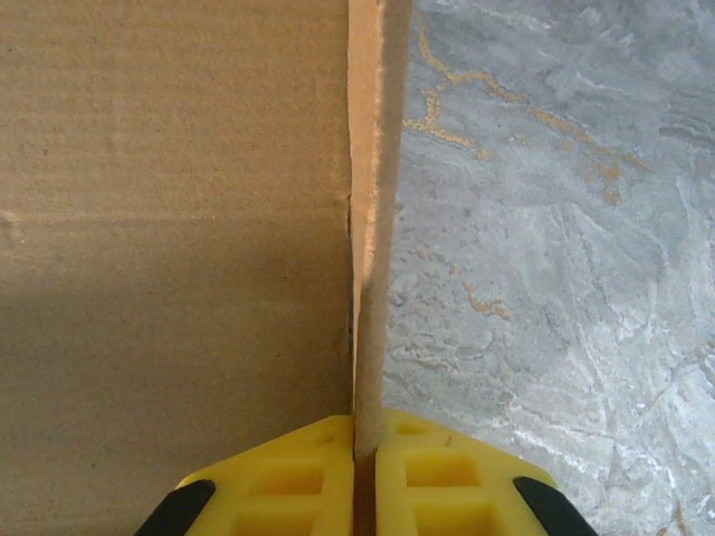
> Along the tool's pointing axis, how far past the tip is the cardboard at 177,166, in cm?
3.1 cm.
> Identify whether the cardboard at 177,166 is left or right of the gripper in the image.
Left for the cardboard at 177,166.
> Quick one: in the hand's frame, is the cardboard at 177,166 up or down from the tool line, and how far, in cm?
Go 5.0 cm up.
